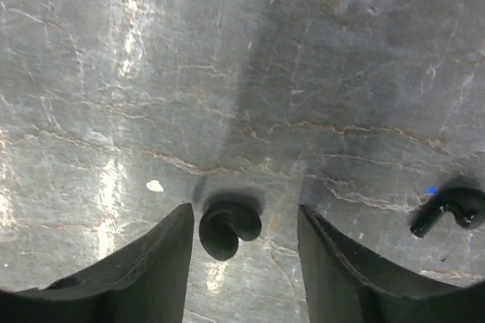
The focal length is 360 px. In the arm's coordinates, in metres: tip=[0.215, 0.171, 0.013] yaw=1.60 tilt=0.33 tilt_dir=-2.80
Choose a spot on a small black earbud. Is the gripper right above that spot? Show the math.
Small black earbud: pixel (468, 203)
Going straight down, the gripper lands at: (245, 211)
Error right in the picture ≈ 0.082 m
Error up in the picture ≈ 0.014 m
Picture right, in the arm's axes = (cos(yaw), sin(yaw)) = (cos(1.60), sin(1.60)) = (-0.029, 1.000)
Picture up, in the arm's axes = (-sin(yaw), cos(yaw)) = (-1.000, -0.029)
Move = error right × picture right + error up × picture up = 0.082 × (-0.029, 1.000) + 0.014 × (-1.000, -0.029) = (-0.016, 0.082) m
Goal = tip + move = (0.215, 0.171) + (-0.016, 0.082) = (0.199, 0.253) m
Length of the move = √((-0.016)² + 0.082²) = 0.084 m
Lined up (within 0.02 m)? 0.084 ≥ 0.02, so no
